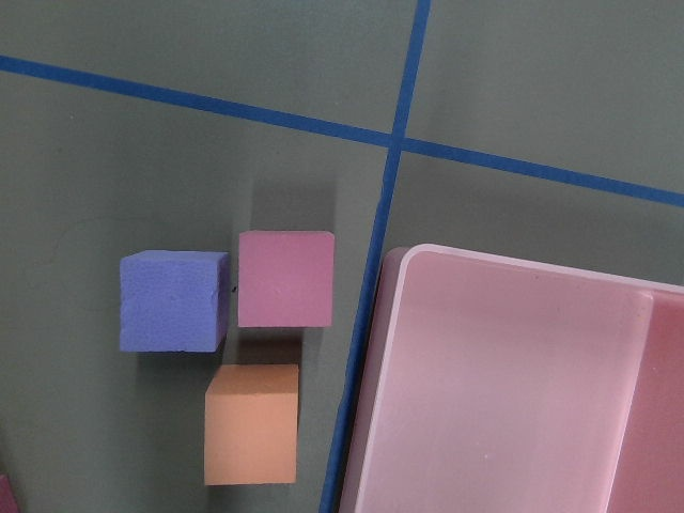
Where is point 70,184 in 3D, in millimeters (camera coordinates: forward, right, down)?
(350, -194, -50)

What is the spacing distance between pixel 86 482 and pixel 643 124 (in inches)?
20.06

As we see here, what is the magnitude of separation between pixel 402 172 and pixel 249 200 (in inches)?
4.56

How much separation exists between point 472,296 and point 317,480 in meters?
0.189

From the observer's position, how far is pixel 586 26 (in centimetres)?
37.2

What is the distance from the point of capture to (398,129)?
367 mm

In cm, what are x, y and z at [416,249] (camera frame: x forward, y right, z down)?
(27.4, 4.1, -0.3)

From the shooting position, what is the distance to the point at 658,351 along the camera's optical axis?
387mm

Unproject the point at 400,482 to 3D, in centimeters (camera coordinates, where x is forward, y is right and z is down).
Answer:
(39.2, 4.6, 18.1)

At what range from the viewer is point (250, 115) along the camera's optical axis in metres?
0.357

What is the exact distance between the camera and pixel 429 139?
370mm

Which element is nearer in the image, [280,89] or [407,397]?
[280,89]

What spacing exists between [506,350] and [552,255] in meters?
0.082

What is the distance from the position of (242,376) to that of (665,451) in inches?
12.63

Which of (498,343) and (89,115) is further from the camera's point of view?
(498,343)

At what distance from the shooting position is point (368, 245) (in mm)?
374

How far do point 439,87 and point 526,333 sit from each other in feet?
0.664

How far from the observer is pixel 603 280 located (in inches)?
11.49

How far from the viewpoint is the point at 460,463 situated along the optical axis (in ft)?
1.295

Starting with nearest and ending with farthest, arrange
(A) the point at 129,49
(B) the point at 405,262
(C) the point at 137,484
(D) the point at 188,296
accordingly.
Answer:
(B) the point at 405,262 → (D) the point at 188,296 → (A) the point at 129,49 → (C) the point at 137,484

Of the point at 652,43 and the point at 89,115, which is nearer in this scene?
the point at 89,115

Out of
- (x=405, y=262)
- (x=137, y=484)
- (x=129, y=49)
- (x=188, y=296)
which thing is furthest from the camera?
(x=137, y=484)

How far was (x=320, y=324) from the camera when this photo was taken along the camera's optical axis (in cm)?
31.7
